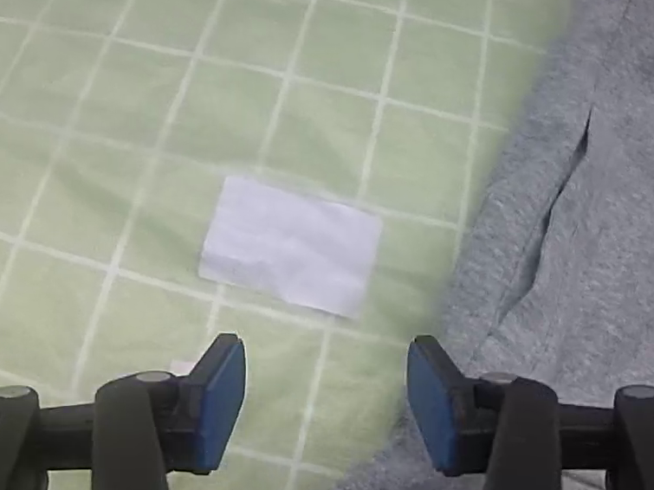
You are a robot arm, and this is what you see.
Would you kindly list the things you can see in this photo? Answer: I can see a white rectangular piece of paper or cloth, a light green checked fabric, a grey fabric item, a small white bit partly behind the left jaw, and two gripper jaws.
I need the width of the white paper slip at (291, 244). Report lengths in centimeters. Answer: 4
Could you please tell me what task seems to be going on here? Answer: The gripper, with its jaws open, seems to be approaching a white piece of paper or cloth, perhaps to pick it up.
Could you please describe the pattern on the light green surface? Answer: It has a grid of white lines crossing to form large checks.
